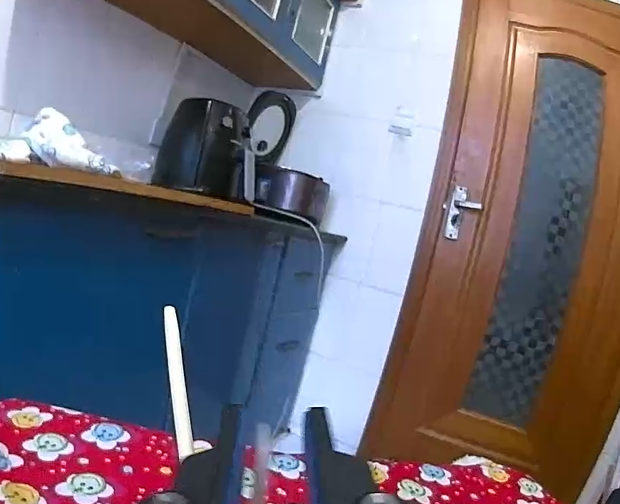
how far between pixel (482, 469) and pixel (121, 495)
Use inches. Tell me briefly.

Pixel (482, 469) and pixel (121, 495) sit about 15 in from each other.

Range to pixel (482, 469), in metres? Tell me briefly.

Measured from the camera, pixel (482, 469) is 0.42 m away.

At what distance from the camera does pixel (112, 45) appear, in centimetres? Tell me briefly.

The camera sees pixel (112, 45) at a depth of 107 cm.

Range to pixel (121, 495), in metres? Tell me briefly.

The distance between the lens and pixel (121, 495) is 0.25 m.

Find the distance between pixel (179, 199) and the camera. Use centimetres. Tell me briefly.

Pixel (179, 199) is at a depth of 74 cm.

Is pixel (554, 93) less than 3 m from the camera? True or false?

true

